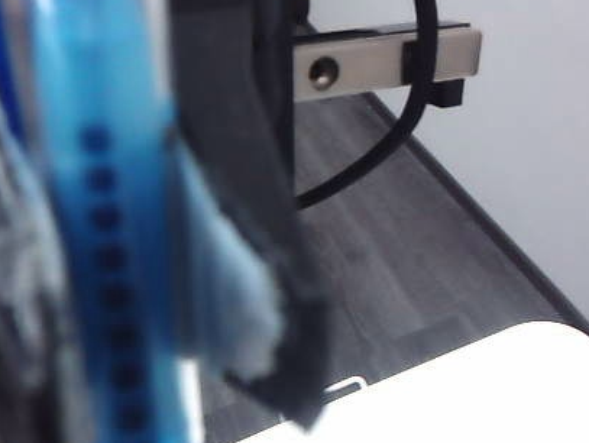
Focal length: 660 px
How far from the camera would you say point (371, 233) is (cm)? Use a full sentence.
Along the camera's viewing axis, point (371, 233) is 164.8 centimetres out.
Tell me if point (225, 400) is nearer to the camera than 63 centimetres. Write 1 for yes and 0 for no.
0
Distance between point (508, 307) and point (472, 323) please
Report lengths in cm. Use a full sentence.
The vector from point (508, 307) to point (472, 323) has a length of 8.2 centimetres.
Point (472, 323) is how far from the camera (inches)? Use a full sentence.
The distance between the lens and point (472, 323) is 54.4 inches.
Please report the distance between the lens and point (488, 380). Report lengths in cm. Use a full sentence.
From the viewpoint of this photo, point (488, 380) is 58.9 centimetres away.
